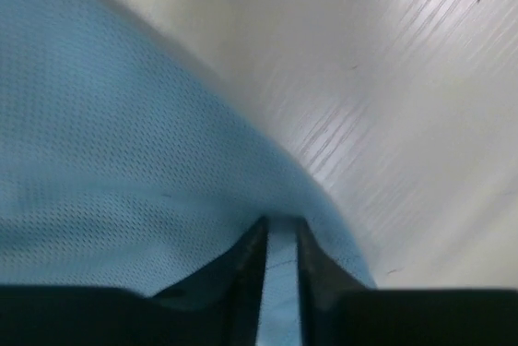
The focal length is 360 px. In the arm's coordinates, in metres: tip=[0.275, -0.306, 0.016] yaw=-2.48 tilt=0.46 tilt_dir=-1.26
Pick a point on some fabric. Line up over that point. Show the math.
Fabric: at (134, 176)
Going straight down, the gripper lands at: (280, 224)
Error right in the image ~ -0.050 m
Error up in the image ~ 0.029 m
Image right, in the arm's axes = (cos(yaw), sin(yaw)) = (cos(-2.48), sin(-2.48)) = (-0.789, -0.614)
Image up, in the arm's axes = (-sin(yaw), cos(yaw)) = (0.614, -0.789)
Move = error right * image right + error up * image up = -0.050 * (-0.789, -0.614) + 0.029 * (0.614, -0.789) = (0.057, 0.008) m
New position = tip + move = (0.275, -0.306) + (0.057, 0.008) = (0.332, -0.298) m
Length of the move = sqrt(0.057**2 + 0.008**2) = 0.058 m
Lined up to begin with (within 0.02 m)? 0.058 >= 0.02, so no
